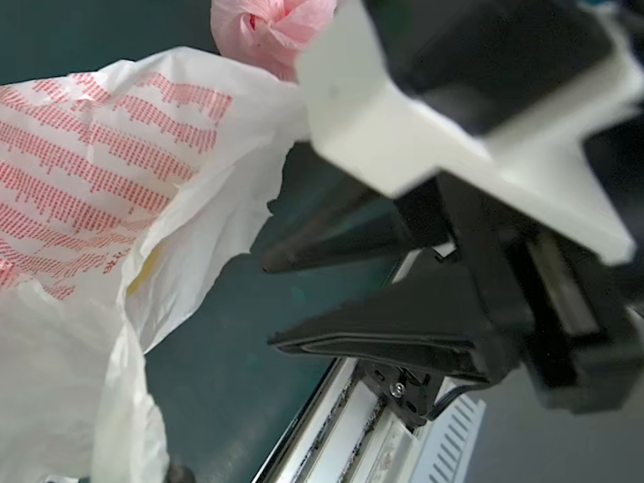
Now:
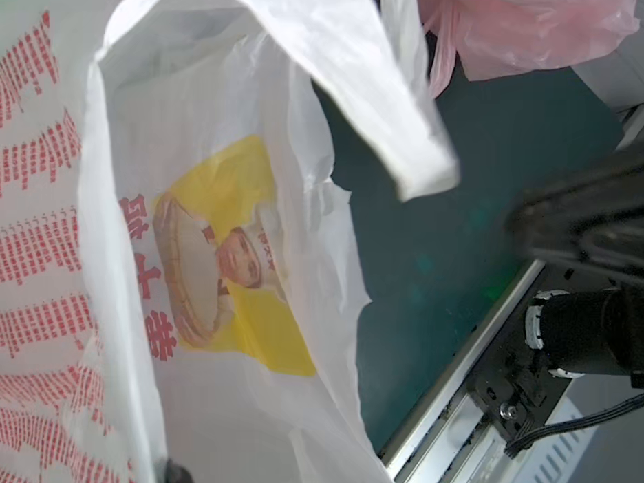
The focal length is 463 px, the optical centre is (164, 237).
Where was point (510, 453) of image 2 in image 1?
[409, 430]
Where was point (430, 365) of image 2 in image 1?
[323, 353]
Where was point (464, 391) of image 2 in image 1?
[357, 378]
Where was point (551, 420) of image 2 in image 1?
[441, 397]
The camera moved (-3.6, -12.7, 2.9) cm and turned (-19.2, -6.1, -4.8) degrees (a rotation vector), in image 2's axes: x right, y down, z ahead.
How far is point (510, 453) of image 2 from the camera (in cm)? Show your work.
Match in image 1: (409, 430)
Lens distortion: small, but non-square pixels can throw off triangulation
Depth ≈ 37.7 cm
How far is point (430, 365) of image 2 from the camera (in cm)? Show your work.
Match in image 1: (323, 353)
Lens distortion: small, but non-square pixels can throw off triangulation
Depth ≈ 38.2 cm
